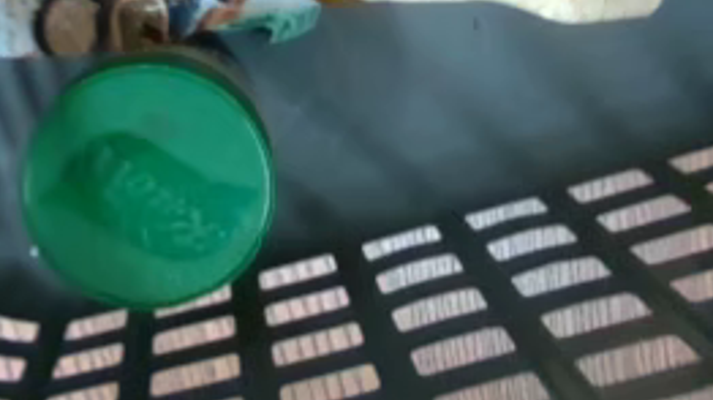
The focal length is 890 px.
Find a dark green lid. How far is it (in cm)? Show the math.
Pixel: (151, 161)
Opposite edges: (23, 180), (273, 180)
Size in the image = 273 − 23 = 250 px
Real size ≈ 6.4 cm
Distance from the camera = focal length × real size / size in the image = 890 × 6.4 / 250 = 22.8 cm
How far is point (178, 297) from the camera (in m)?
0.233
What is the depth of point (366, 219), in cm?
31.2
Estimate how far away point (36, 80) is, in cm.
30.2
